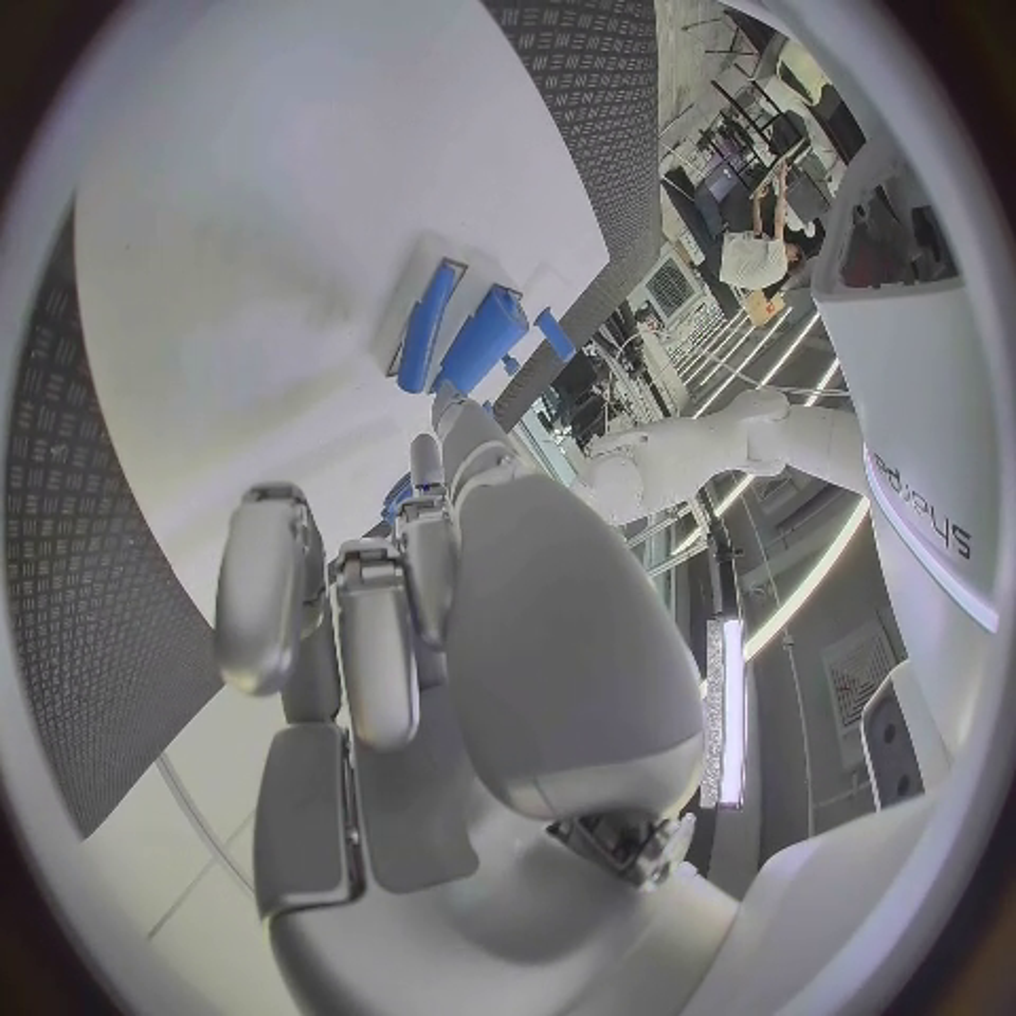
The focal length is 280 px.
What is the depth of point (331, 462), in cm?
16.7
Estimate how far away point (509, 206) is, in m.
0.110
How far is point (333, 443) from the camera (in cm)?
15.4
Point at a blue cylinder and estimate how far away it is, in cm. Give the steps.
Location: (498, 322)
Edges: (460, 330), (499, 359)
Span in pixels = sqrt((499 - 460)^2 + (359 - 330)^2) = 49 px
Physical span: about 2.5 cm
Distance = focal length * physical span / span in pixels = 280 * 2.5 / 49 = 14.3 cm
